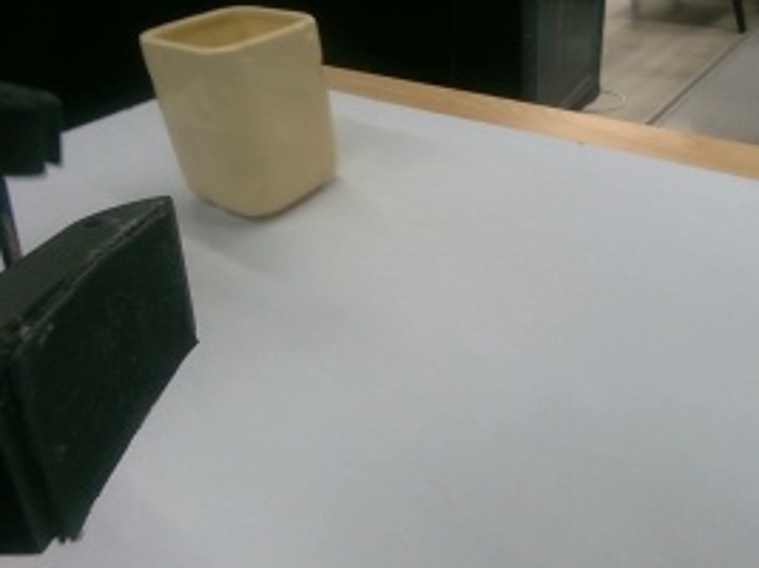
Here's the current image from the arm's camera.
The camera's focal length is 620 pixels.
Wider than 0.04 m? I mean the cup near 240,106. yes
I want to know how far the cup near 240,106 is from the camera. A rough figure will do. 35 cm
